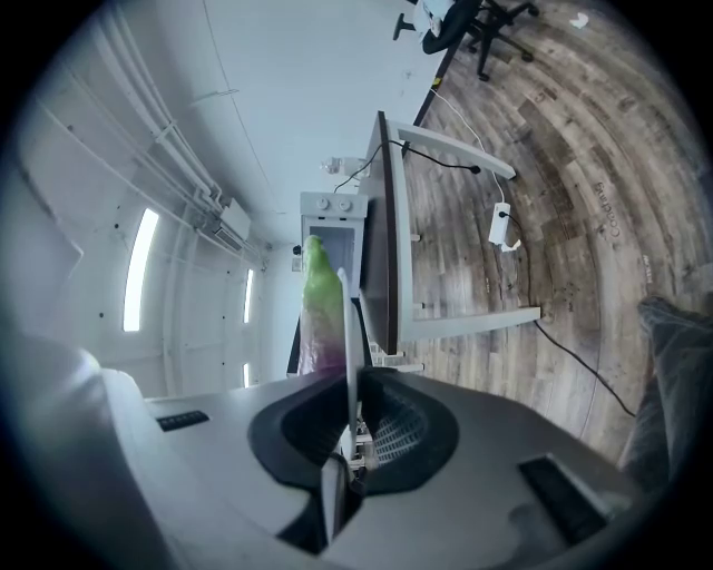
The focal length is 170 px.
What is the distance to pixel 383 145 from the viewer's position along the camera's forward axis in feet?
1.41

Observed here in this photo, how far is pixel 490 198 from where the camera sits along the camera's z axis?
786 millimetres

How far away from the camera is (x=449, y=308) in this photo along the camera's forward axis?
1207 millimetres

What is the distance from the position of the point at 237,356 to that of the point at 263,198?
147.10 inches

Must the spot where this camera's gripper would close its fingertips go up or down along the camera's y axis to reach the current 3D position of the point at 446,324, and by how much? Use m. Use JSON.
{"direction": "down", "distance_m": 0.065}

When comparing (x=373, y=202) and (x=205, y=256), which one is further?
(x=205, y=256)

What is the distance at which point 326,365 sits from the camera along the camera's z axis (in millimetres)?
99

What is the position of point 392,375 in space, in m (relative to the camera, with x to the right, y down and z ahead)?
(0.020, 0.055, 0.090)

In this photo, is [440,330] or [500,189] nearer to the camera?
[440,330]

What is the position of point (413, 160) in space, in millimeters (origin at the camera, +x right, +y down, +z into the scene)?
(673, -1464, 1725)

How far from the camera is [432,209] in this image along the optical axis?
1432 mm

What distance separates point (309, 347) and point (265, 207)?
3.86 metres

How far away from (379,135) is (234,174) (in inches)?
114.53

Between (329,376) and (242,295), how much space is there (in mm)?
4636

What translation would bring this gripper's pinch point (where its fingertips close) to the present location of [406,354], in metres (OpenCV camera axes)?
(0.593, 0.843, 1.817)

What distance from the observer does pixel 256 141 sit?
1.60 meters

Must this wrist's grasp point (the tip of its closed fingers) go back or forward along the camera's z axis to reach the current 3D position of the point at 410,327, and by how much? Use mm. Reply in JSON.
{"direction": "forward", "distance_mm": 298}

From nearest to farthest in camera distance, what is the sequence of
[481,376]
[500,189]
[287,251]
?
1. [500,189]
2. [481,376]
3. [287,251]

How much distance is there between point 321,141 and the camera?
1729 mm

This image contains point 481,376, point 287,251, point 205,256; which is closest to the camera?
point 481,376

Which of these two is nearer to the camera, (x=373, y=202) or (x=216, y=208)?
(x=373, y=202)

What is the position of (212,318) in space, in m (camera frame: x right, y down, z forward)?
(-2.984, 0.765, 2.762)

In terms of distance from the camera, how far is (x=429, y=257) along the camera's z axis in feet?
4.98

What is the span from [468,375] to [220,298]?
14.085 ft

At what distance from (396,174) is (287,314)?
4.64 metres

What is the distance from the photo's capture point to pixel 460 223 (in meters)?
1.07

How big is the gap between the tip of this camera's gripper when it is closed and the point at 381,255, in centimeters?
36.7
